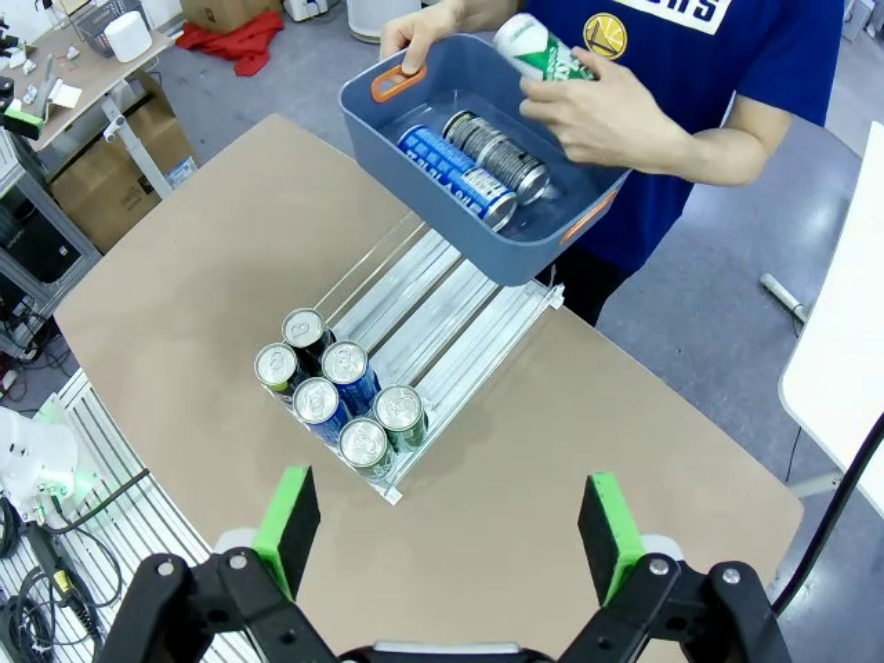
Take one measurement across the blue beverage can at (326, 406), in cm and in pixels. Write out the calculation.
Actual span ≈ 4.8 cm
Endpoints: (307, 426), (338, 395)
Apparent span = √((338 - 307)² + (426 - 395)²) = 44 px
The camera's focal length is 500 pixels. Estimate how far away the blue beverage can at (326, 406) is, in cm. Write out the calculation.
Depth = focal length × actual span / apparent span = 500 × 4.8 / 44 = 54.5 cm
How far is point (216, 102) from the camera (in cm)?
213.2
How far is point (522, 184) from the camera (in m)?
0.48
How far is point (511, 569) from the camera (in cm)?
58.3
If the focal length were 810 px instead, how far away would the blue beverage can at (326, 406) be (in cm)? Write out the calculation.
Depth = focal length × actual span / apparent span = 810 × 4.8 / 44 = 88.4 cm
